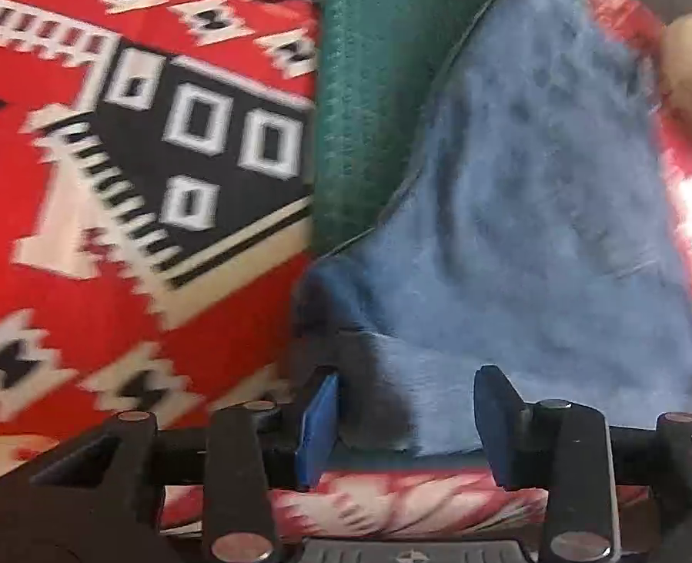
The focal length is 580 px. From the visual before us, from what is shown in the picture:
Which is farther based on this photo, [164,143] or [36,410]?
[164,143]

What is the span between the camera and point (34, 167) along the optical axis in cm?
18.1

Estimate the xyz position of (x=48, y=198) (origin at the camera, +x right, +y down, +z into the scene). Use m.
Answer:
(-0.105, -0.027, 0.181)

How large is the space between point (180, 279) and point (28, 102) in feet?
0.30

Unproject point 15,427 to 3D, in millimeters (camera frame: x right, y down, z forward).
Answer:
(-102, 46, 151)

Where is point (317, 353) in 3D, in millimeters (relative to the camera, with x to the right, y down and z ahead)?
(-10, 25, 199)

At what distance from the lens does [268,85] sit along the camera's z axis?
250 millimetres

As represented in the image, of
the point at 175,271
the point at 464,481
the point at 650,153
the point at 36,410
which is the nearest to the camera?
the point at 36,410

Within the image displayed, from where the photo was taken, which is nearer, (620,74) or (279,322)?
(279,322)

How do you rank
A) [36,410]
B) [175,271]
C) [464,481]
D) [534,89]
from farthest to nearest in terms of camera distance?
1. [534,89]
2. [464,481]
3. [175,271]
4. [36,410]

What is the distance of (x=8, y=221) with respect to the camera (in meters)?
0.17

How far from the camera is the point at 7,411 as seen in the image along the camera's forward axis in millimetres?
152

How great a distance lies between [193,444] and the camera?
9.4 cm

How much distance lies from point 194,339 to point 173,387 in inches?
0.74

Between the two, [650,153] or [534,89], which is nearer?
[534,89]

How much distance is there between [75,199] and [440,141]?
17.4 centimetres

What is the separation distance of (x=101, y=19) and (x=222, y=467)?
21.0cm

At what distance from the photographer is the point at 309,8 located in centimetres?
28.2

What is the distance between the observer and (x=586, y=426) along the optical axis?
93 mm

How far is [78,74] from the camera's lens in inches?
7.89

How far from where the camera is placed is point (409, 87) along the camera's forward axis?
297 mm

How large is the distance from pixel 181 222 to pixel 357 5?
17.7cm

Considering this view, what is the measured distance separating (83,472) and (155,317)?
0.11 metres
